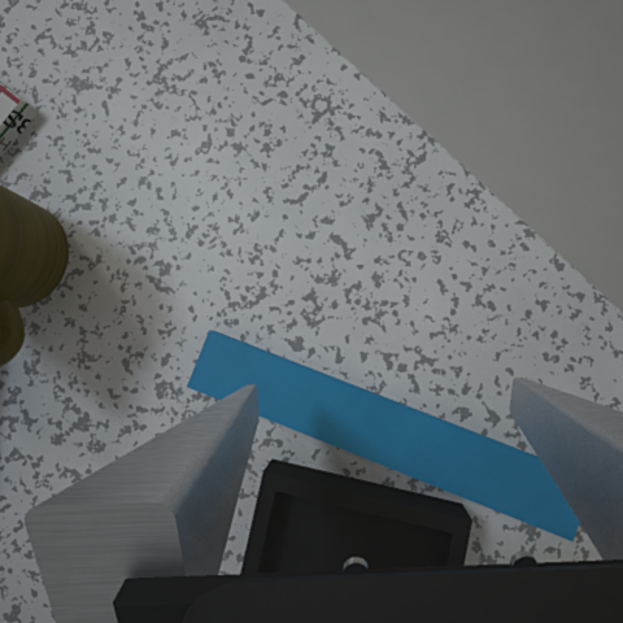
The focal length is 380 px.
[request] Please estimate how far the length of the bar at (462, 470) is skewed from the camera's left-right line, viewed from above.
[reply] 21 deg
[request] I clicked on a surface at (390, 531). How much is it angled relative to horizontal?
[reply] 0 deg
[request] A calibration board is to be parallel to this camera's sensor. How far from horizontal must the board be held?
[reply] 8 deg
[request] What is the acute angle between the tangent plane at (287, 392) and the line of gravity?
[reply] 90 deg
